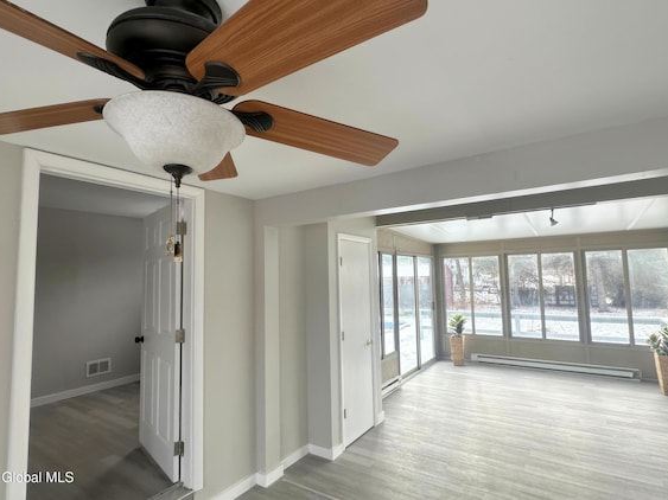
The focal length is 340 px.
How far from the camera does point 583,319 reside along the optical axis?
5.80 m

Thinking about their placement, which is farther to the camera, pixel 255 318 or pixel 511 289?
pixel 511 289

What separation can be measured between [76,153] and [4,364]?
1.10 metres

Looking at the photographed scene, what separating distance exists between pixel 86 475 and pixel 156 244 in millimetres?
1929

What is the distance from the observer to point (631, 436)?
338cm

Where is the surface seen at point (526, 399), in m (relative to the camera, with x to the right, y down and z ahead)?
(2.52, 1.97, 4.45)

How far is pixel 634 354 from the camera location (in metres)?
5.33

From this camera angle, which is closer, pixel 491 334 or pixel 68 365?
pixel 68 365

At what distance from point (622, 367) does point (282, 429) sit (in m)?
5.54

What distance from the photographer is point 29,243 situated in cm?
172

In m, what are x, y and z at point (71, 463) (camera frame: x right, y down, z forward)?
(-2.23, 1.82, 2.90)

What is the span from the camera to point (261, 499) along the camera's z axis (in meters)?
2.55

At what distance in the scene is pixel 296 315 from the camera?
3210 millimetres

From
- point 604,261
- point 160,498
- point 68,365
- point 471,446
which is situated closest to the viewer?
point 160,498

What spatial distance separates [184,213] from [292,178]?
2.88 ft

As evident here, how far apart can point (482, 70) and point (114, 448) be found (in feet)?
13.2

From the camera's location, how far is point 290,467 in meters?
2.97

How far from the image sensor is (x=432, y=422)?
3.81 m

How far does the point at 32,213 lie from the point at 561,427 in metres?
4.86

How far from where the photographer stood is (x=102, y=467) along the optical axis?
284 cm

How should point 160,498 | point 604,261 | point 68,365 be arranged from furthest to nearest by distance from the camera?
point 604,261
point 68,365
point 160,498

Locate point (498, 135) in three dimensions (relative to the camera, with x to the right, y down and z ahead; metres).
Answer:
(0.82, -0.57, 1.70)

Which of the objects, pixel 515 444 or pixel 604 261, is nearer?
pixel 515 444
